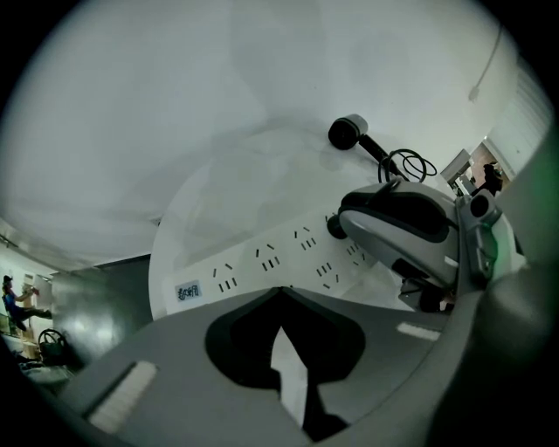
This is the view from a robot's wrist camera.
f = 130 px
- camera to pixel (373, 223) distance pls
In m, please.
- about 0.075 meters
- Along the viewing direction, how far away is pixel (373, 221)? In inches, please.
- about 3.0 inches
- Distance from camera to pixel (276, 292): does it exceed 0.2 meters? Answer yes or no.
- no
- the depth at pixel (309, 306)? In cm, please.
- about 7.5 centimeters
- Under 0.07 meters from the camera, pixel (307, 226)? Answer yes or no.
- no
